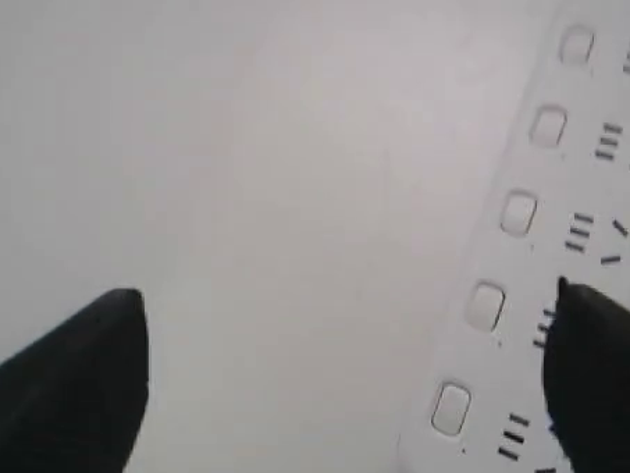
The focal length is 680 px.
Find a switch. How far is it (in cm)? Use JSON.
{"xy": [451, 409], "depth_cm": 26.5}
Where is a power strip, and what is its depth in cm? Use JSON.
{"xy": [582, 196], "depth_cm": 28.1}
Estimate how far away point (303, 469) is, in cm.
29.9
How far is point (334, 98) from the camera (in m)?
0.369
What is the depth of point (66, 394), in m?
0.092
